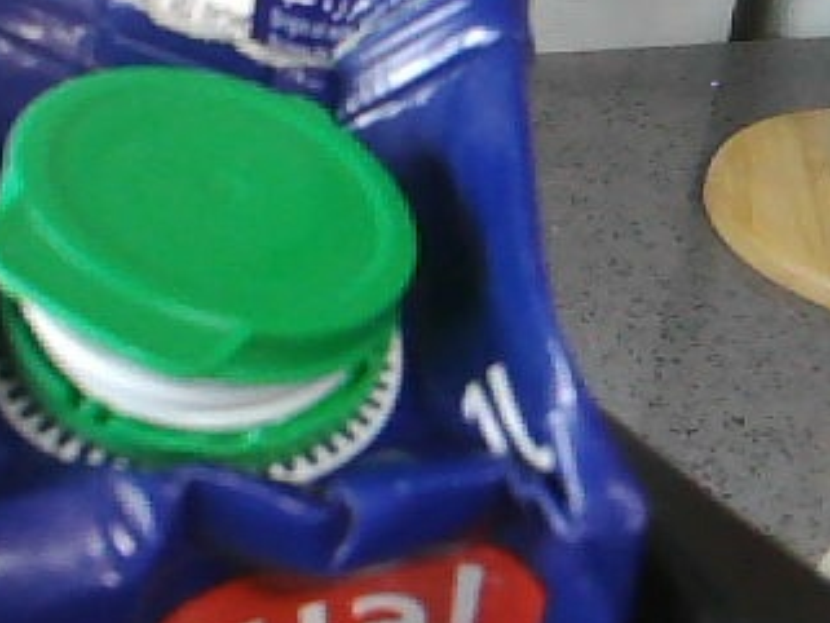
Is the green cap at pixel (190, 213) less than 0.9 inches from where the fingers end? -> No.
